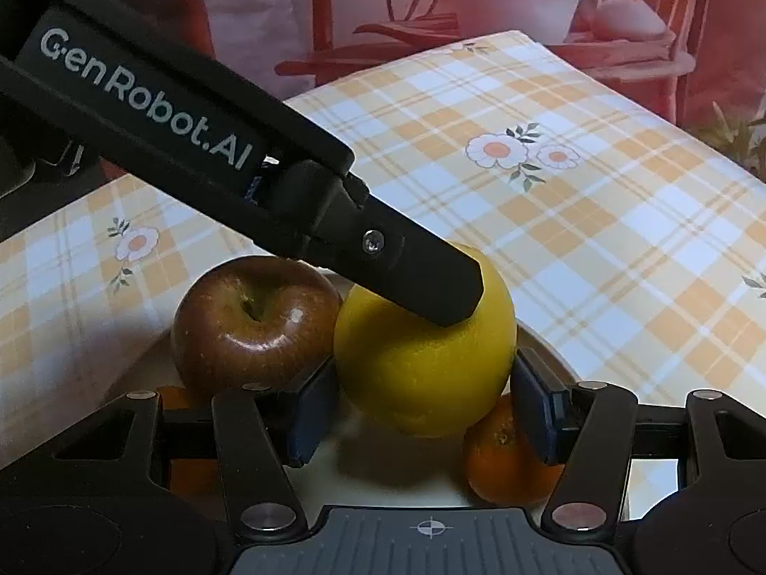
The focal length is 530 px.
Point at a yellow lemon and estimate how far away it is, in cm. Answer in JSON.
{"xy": [419, 377], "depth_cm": 12.4}
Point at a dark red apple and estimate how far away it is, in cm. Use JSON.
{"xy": [254, 319], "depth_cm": 16.9}
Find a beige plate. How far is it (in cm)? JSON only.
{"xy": [364, 467], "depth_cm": 18.1}
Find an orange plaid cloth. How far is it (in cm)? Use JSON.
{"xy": [663, 272], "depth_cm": 25.0}
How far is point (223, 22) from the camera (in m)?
0.491
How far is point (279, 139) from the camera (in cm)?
7.3
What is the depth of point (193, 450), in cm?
8.7
